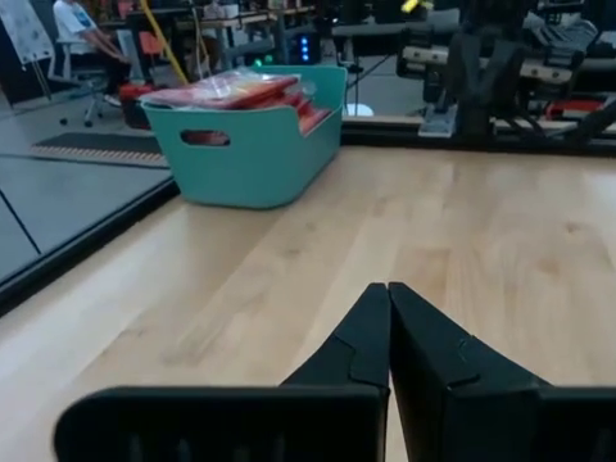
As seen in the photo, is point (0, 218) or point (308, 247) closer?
point (308, 247)

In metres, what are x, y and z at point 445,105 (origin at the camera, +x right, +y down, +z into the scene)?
(0.244, -0.221, 0.717)

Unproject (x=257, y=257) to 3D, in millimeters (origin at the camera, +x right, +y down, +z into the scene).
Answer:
(-48, 26, 410)

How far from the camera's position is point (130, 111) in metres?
4.029

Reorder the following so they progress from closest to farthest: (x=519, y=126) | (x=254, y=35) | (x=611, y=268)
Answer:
(x=611, y=268)
(x=519, y=126)
(x=254, y=35)

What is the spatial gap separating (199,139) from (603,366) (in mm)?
416

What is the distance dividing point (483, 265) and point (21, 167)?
12.842 ft

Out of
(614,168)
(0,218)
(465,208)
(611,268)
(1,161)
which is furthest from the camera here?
(1,161)

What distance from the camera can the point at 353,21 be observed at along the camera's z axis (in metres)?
1.000

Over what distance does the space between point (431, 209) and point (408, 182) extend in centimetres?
8.0

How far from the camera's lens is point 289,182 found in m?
0.484

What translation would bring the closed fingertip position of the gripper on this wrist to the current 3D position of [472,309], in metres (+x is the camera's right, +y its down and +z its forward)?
(0.108, 0.041, 0.205)

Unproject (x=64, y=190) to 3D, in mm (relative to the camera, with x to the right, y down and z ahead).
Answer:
(-1631, -272, 2957)

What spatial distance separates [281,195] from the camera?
19.15 inches

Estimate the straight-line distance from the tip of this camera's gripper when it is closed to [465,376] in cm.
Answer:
4.9

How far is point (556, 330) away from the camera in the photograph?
0.283 m

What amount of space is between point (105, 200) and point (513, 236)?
2764 millimetres

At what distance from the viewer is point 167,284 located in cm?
38.7

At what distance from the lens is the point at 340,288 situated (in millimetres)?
354

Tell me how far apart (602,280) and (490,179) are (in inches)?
8.68

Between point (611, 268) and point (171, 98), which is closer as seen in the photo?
point (611, 268)

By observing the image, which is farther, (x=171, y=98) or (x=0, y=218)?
(x=0, y=218)

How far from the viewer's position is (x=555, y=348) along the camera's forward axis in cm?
26.9

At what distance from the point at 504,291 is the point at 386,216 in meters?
0.163

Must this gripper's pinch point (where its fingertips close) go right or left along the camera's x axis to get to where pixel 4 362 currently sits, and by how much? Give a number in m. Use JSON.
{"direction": "left", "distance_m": 0.240}

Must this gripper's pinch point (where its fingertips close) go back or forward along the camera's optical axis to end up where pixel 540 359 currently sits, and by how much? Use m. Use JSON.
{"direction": "forward", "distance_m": 0.156}

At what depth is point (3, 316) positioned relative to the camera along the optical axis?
0.367 meters
